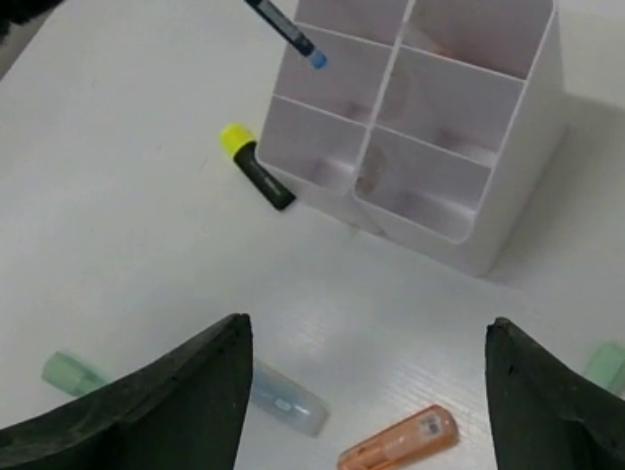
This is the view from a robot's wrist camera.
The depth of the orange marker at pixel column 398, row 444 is 421 millimeters.
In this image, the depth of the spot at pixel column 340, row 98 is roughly 545 millimeters.
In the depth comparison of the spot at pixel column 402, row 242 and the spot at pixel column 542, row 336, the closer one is the spot at pixel column 542, row 336.
